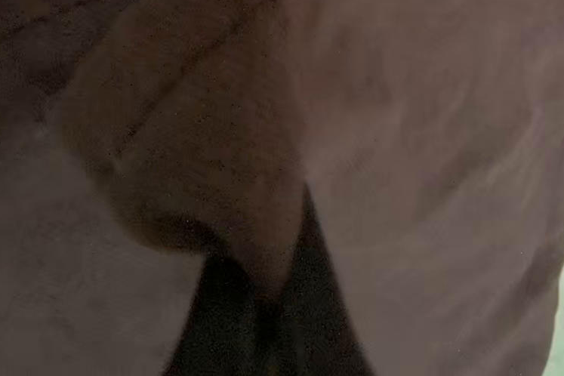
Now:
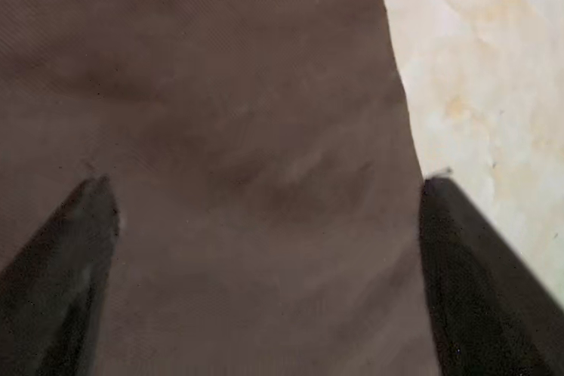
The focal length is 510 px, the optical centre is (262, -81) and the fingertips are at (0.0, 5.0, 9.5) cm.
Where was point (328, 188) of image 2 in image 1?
[508, 192]
